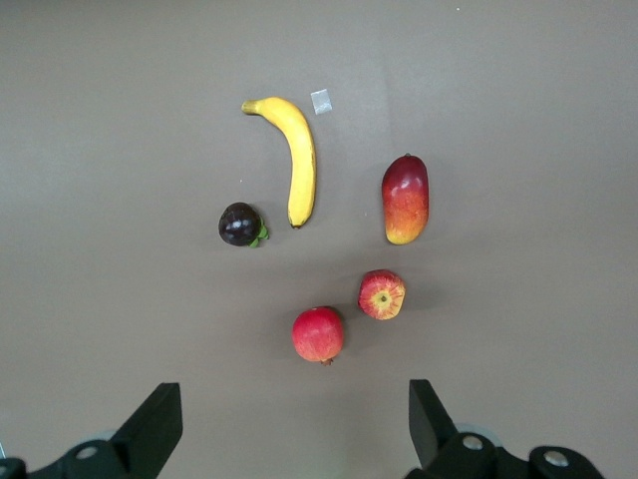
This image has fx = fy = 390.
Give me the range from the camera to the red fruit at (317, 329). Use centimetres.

54.8 cm

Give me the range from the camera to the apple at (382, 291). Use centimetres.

53.1 cm

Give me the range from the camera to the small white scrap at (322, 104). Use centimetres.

54.2 cm

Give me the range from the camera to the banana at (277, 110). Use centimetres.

52.4 cm

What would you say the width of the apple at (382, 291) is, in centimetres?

6.1 cm

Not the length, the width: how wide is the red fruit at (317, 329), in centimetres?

7.3 cm

